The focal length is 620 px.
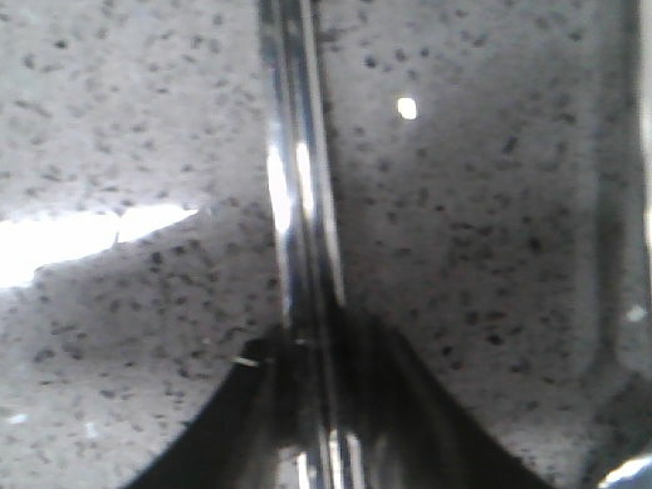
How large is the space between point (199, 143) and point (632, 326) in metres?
0.094

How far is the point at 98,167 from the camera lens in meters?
0.111

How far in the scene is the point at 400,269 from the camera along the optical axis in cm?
12.1

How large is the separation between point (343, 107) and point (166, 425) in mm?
72

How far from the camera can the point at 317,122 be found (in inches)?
4.39

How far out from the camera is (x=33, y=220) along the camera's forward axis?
0.371 feet

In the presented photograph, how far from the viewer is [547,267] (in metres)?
0.124

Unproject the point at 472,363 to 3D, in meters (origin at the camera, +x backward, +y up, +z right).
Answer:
(-0.128, -0.024, 0.030)

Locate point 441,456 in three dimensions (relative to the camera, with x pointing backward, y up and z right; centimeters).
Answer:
(-7.6, -2.5, 1.4)

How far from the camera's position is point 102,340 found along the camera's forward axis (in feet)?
0.396

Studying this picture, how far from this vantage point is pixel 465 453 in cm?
7.7

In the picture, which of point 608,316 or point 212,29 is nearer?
point 212,29

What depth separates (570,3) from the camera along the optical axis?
11.0 centimetres

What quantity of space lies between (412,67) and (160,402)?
8.1 cm

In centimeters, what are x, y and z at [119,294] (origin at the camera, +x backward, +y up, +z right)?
(-11.8, -1.0, -3.9)

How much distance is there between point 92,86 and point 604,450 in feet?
0.416

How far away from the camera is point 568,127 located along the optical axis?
0.116 metres

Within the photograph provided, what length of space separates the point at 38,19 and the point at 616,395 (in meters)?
0.133

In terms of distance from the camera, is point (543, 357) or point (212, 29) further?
point (543, 357)

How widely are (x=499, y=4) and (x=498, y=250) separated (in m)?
0.046
